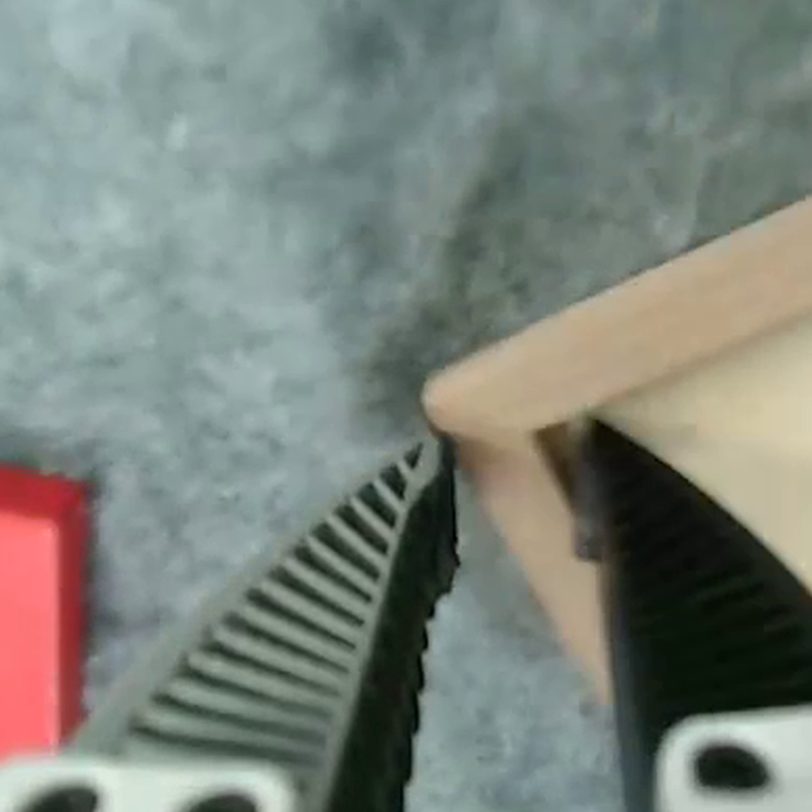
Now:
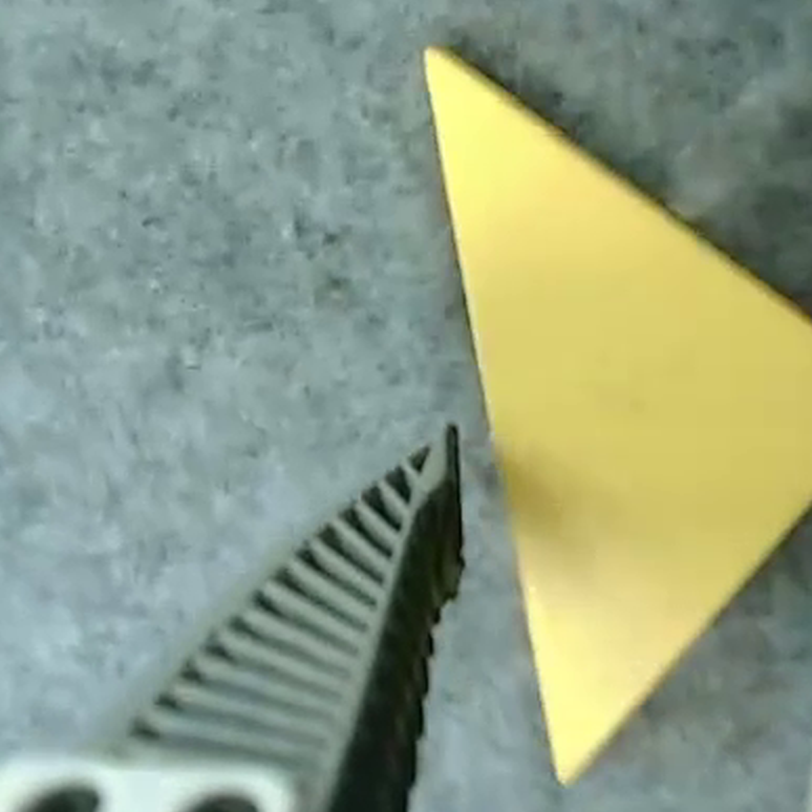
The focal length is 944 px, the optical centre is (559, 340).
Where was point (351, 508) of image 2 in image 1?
on the gripper
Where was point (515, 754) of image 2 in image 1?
out of view
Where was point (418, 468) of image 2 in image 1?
on the gripper
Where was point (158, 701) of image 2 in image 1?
on the gripper
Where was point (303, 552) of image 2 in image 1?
on the gripper
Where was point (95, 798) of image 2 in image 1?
on the gripper
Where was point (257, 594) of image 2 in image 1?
on the gripper
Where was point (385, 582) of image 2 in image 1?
on the gripper
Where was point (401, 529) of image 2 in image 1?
on the gripper
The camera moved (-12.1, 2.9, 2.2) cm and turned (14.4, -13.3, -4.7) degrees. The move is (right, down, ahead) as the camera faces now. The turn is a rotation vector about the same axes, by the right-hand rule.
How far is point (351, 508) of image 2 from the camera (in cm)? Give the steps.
Same point in image 1: it moves with the camera, so can't triangulate
Depth: about 10.6 cm
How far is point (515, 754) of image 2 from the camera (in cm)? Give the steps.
Same point in image 1: out of view, so can't triangulate
Depth: about 13.4 cm
